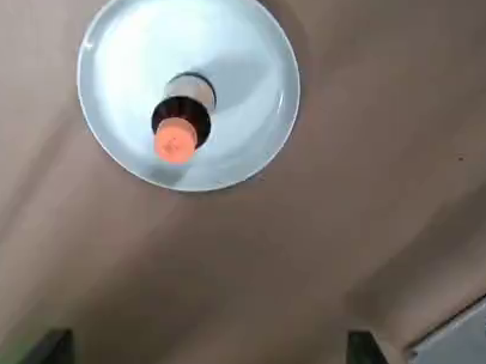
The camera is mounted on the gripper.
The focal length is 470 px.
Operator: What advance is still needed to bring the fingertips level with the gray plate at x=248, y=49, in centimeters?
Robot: Roughly 23.9 cm
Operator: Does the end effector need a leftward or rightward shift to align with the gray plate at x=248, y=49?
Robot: Right
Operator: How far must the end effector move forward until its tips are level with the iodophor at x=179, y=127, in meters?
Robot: Roughly 0.167 m
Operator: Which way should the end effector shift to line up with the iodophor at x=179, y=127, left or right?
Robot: Left
